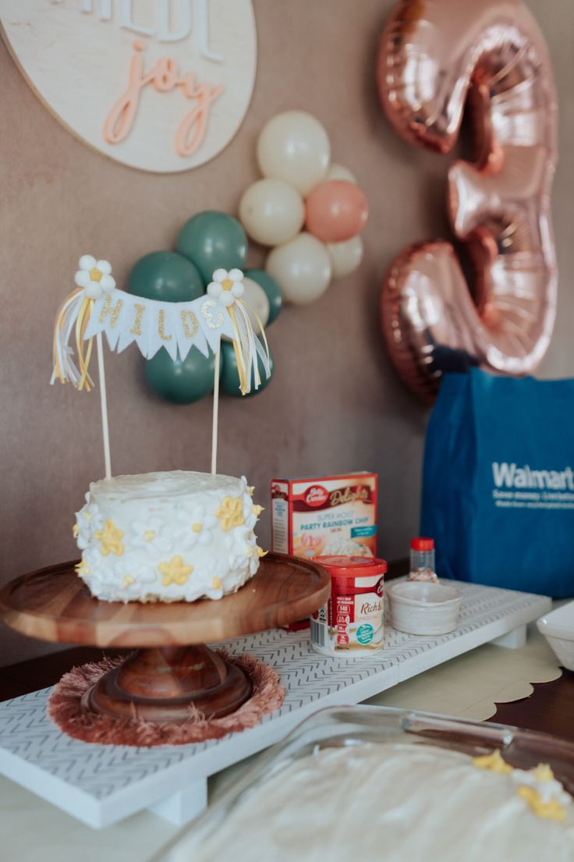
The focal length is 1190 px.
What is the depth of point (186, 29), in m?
1.56
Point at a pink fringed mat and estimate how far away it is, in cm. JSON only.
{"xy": [166, 732], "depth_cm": 107.5}
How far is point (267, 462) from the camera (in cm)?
176.7
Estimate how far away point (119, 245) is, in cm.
151.9
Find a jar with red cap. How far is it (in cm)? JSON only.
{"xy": [351, 608], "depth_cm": 127.4}
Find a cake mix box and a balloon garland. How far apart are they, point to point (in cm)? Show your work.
Cake mix box: pixel (325, 517), depth ≈ 145.4 cm
Balloon garland: pixel (276, 221), depth ≈ 161.5 cm
Gap across the image ≈ 39.6 cm
Depth gap = 161.5 − 145.4 = 16.1 cm
Straight-line distance = √(gap across the image² + depth gap²) = √(39.6² + 16.1²) = 42.7 cm
